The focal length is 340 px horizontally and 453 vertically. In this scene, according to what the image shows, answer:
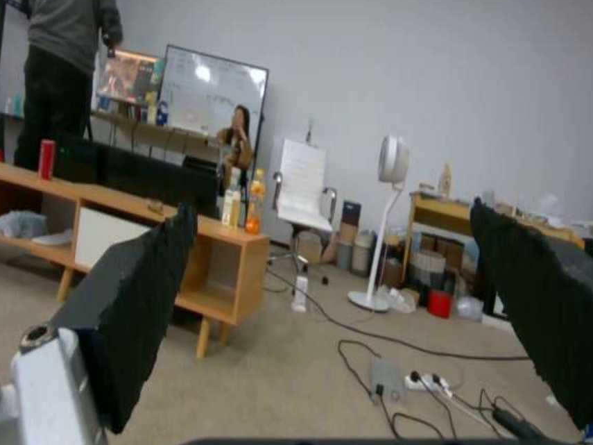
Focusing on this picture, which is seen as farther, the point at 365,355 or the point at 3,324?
the point at 365,355

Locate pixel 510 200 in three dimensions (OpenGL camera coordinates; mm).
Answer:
(2550, 199, -3900)

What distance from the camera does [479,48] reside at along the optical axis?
3.94 meters

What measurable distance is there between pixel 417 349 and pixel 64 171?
2.04m

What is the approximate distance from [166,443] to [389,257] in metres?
2.63

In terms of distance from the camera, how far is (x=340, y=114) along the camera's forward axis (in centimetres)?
426.0

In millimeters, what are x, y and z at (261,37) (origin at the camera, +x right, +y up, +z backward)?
(-456, 1824, -4434)

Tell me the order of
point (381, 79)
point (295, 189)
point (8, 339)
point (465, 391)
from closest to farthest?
point (8, 339)
point (465, 391)
point (295, 189)
point (381, 79)

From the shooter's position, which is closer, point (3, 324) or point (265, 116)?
point (3, 324)

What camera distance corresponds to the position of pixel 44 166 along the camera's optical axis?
62.98 inches

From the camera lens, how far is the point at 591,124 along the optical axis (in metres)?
3.75

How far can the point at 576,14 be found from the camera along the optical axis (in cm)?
374.9

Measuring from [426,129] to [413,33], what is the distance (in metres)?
0.90

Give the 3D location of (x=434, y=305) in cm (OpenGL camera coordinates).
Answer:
(116.4, -52.4, -279.6)

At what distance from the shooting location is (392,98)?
413.5 cm

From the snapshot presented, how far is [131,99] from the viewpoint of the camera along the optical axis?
2860 mm

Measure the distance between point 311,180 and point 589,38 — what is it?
11.536 ft

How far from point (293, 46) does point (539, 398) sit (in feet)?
12.46

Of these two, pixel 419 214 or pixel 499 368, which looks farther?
pixel 419 214

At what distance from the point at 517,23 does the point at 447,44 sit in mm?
798

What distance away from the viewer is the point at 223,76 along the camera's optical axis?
4.46m

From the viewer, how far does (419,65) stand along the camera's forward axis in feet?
13.36

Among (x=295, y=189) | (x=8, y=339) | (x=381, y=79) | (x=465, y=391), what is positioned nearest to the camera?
(x=8, y=339)
